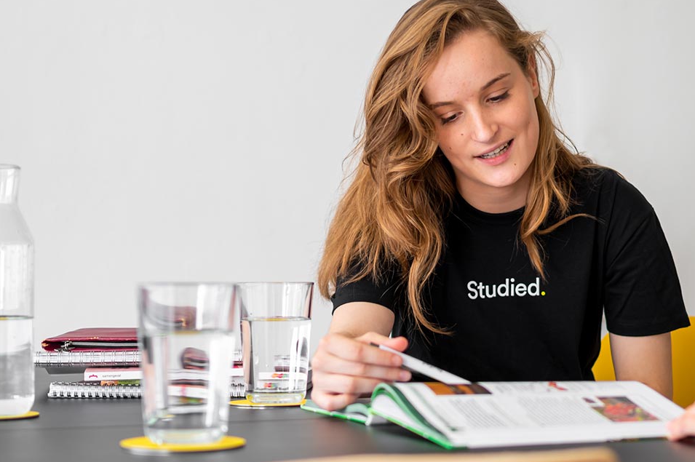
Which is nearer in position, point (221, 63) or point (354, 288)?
point (354, 288)

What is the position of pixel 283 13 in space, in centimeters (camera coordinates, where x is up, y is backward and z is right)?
(62, -335, -18)

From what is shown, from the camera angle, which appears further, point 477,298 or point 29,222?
point 29,222

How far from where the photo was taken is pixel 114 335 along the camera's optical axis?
1767 millimetres

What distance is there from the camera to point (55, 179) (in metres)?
3.18

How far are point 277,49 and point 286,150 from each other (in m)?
0.29

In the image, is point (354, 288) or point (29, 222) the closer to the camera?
point (354, 288)

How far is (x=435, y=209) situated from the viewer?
2070 millimetres

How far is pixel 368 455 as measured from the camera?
0.88 meters

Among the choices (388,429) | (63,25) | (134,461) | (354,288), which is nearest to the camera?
(134,461)

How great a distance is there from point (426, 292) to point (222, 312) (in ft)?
3.51

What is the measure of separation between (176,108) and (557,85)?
1171 millimetres

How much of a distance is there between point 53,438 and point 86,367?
27.6 inches

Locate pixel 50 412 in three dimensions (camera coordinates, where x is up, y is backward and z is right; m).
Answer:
(-0.21, -1.35, -0.33)

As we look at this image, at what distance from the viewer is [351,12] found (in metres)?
3.39

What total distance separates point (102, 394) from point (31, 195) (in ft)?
5.80

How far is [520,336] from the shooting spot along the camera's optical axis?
2037 mm

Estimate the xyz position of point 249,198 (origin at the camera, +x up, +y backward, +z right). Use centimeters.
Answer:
(9, -333, -27)

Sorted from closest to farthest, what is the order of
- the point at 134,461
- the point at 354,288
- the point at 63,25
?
1. the point at 134,461
2. the point at 354,288
3. the point at 63,25

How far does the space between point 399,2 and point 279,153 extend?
0.58 m

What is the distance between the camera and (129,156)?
3.23 meters

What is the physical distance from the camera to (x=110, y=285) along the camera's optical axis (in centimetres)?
322

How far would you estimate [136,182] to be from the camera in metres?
3.24
